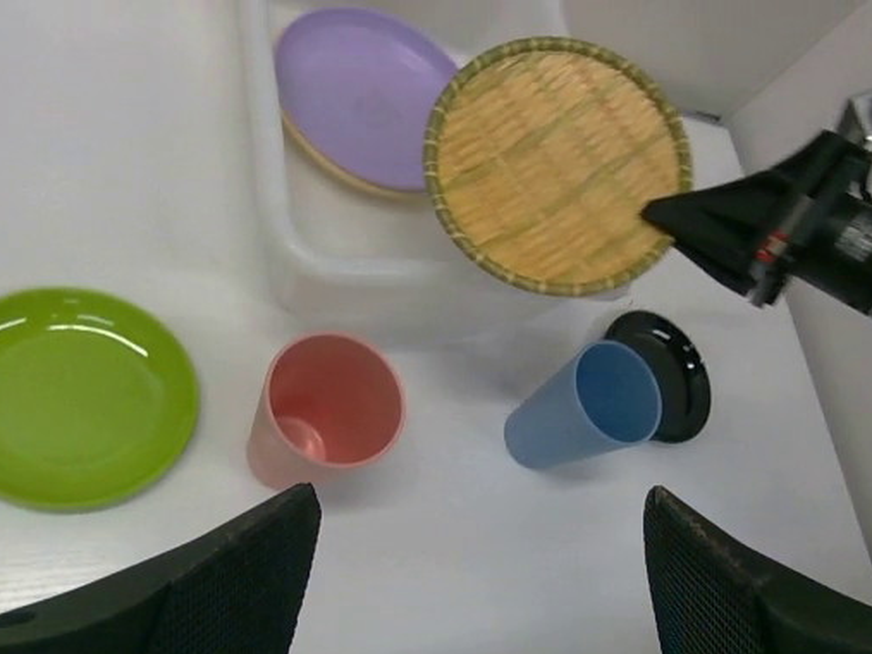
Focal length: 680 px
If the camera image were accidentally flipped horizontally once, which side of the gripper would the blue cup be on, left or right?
left

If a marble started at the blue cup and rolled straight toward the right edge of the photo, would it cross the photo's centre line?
no

